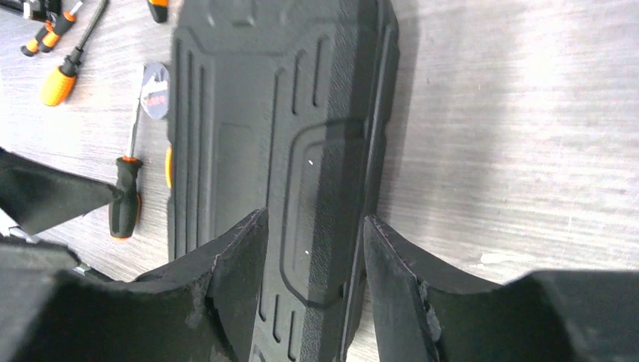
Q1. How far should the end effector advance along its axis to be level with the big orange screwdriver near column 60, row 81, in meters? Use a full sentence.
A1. Along the tool axis, the big orange screwdriver near column 60, row 81 sits beyond the tool tip by 0.278 m.

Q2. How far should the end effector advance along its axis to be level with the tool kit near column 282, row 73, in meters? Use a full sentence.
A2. Along the tool axis, the tool kit near column 282, row 73 sits beyond the tool tip by 0.057 m.

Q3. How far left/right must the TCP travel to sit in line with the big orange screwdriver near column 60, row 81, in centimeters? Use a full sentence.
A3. The lateral move that lines the hand up with the big orange screwdriver near column 60, row 81 is 33.1 cm to the left.

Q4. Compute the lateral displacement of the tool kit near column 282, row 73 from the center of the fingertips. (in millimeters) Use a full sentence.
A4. The lateral offset of the tool kit near column 282, row 73 from the gripper fingertips is 16 mm to the left.

